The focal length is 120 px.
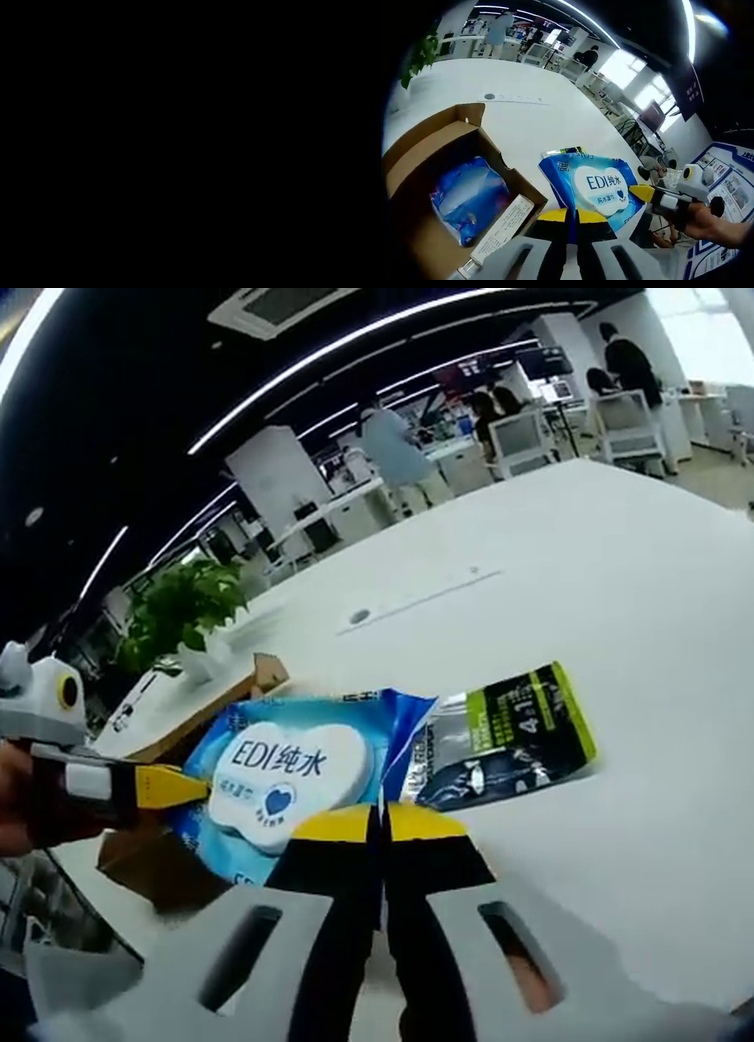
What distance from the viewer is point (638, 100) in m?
3.537

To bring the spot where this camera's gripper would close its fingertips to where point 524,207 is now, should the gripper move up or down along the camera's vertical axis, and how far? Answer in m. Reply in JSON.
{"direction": "down", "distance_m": 0.024}

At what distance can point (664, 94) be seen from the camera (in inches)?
115.07

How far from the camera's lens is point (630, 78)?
3.481 metres

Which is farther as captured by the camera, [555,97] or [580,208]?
[555,97]

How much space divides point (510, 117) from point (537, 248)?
35.0cm

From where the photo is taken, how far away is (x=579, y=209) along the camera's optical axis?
0.338ft

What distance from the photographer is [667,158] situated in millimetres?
2307

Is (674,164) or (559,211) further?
(674,164)

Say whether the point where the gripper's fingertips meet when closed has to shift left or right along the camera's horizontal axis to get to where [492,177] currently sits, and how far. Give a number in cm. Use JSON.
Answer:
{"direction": "left", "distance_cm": 11.5}

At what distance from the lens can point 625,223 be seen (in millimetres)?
138

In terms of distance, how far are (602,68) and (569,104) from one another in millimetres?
4626

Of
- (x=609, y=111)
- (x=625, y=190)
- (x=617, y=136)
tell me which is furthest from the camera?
(x=609, y=111)

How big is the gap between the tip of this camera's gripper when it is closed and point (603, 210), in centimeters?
4.0

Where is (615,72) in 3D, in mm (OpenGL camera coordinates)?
(1589, 2986, -3695)

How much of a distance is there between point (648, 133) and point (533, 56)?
92.17 inches

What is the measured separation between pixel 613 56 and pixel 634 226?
530.4cm

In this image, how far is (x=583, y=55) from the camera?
2098 millimetres

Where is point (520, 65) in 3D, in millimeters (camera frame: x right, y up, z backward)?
(-381, 622, -658)

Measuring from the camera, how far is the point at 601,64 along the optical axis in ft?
12.657

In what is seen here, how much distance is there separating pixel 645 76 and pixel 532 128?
465.4cm

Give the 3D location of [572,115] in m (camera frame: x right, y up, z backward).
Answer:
(-0.003, 0.163, -0.532)

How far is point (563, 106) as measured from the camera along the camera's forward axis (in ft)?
1.771

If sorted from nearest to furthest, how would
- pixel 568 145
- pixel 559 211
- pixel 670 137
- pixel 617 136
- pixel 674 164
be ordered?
pixel 559 211
pixel 568 145
pixel 617 136
pixel 674 164
pixel 670 137

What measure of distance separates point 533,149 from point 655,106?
0.998 meters

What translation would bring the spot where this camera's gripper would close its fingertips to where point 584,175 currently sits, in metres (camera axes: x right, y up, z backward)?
(0.016, 0.024, -0.013)

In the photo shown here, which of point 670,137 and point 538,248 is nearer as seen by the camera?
point 538,248
